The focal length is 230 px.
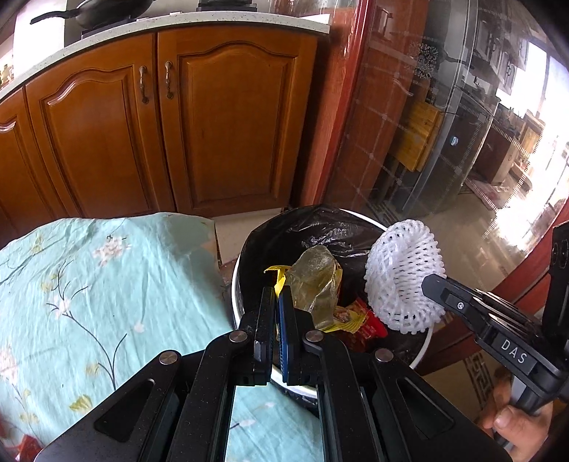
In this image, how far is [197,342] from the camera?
0.538 feet

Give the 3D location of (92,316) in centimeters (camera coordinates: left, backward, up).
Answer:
(19.1, -15.3, -8.5)

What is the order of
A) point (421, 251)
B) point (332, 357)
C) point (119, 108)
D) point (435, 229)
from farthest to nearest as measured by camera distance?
point (119, 108), point (435, 229), point (421, 251), point (332, 357)

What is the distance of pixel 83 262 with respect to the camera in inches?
7.48

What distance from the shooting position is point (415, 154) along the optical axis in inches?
15.45

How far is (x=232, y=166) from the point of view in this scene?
2.401 feet

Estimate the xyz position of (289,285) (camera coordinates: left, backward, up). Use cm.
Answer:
(-0.3, -12.5, -3.1)

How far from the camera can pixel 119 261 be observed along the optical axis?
204 mm

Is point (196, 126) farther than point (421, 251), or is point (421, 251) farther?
point (196, 126)

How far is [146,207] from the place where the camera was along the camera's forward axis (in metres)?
0.695

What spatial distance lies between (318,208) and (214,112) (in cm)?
51.4

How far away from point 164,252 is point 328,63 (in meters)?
0.728

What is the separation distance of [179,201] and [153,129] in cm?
28.8

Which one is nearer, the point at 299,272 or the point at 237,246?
the point at 299,272

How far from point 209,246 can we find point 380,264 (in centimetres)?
21.1

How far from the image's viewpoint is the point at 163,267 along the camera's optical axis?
0.678 feet

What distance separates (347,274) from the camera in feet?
0.885

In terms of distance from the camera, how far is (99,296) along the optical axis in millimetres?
170

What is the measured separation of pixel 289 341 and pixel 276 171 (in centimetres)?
77.9

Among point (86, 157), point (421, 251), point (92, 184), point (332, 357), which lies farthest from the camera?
point (92, 184)

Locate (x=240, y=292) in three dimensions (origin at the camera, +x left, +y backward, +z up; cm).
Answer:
(3.4, -17.1, -4.9)

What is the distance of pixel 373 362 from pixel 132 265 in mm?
241

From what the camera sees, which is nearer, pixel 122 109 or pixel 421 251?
pixel 421 251
